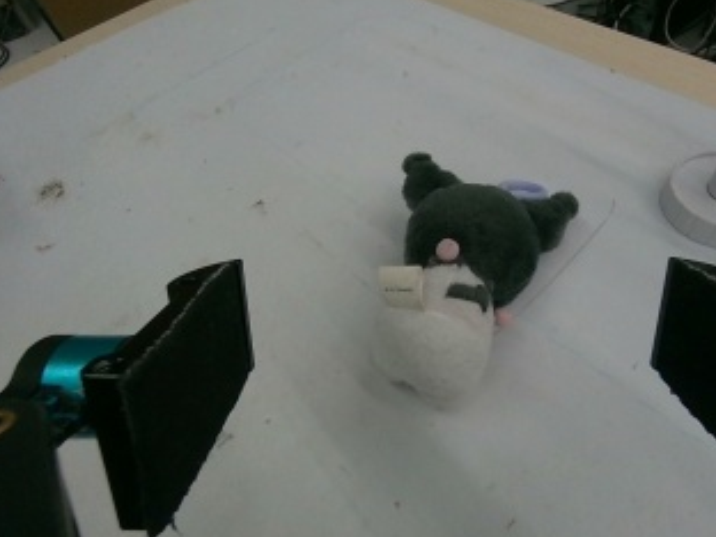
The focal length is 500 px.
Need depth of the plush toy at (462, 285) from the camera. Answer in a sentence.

In camera coordinates, the plush toy at (462, 285) has a depth of 19.1 cm.

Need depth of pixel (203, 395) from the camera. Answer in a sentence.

In camera coordinates, pixel (203, 395) has a depth of 8.4 cm.

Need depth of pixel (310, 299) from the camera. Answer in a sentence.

In camera coordinates, pixel (310, 299) has a depth of 26.3 cm.

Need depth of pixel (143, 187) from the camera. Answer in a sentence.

In camera coordinates, pixel (143, 187) has a depth of 34.5 cm.

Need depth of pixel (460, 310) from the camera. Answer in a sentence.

In camera coordinates, pixel (460, 310) has a depth of 18.7 cm.

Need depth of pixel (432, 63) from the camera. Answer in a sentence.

In camera coordinates, pixel (432, 63) has a depth of 37.6 cm.

